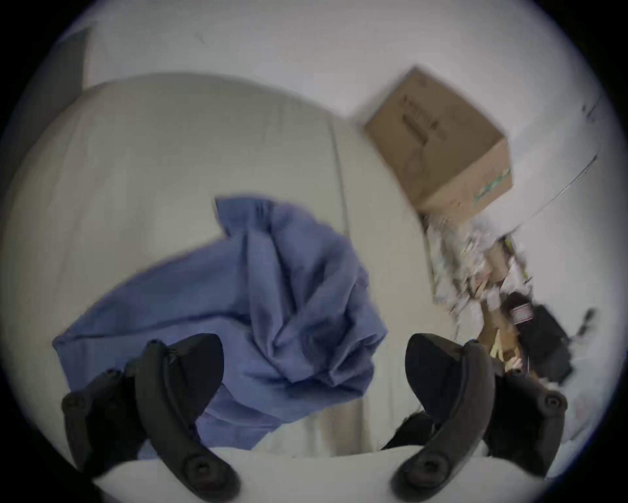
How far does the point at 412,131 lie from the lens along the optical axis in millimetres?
633

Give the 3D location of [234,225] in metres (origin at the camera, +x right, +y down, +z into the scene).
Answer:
(-0.111, -0.037, 0.242)

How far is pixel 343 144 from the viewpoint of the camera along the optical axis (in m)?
0.571

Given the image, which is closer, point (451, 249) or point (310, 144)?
point (310, 144)

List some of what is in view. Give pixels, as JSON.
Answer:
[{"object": "shirt", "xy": [289, 290]}]

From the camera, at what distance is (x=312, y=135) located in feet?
1.605

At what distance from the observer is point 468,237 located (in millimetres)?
757

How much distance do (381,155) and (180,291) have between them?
0.885 m

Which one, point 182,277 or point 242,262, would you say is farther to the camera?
point 242,262

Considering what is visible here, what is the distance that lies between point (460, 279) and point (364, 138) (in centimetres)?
72.5

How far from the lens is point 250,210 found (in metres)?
0.261

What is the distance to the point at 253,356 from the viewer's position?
0.172 m

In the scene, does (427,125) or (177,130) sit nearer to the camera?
(177,130)

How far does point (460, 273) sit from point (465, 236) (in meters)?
0.368

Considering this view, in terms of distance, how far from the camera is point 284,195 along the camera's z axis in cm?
32.5

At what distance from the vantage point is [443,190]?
561 mm

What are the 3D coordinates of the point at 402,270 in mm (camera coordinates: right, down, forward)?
(219, 44, 428)

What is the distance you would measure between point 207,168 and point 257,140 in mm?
153
